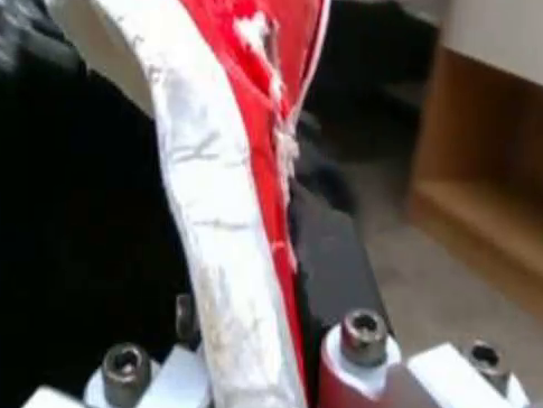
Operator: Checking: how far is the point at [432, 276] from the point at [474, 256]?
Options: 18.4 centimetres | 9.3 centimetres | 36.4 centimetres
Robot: 9.3 centimetres
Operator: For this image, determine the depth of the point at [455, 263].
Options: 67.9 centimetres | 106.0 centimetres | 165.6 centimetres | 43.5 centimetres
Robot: 106.0 centimetres
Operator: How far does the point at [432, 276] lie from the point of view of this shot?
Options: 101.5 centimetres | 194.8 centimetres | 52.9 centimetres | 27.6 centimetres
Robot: 101.5 centimetres
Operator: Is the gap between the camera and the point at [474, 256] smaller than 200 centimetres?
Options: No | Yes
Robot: Yes
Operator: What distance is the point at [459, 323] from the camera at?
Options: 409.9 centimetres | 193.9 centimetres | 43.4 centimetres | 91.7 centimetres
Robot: 91.7 centimetres
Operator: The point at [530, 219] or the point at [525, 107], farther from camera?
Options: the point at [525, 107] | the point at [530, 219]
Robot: the point at [525, 107]
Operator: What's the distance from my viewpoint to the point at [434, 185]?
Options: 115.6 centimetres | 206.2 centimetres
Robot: 115.6 centimetres
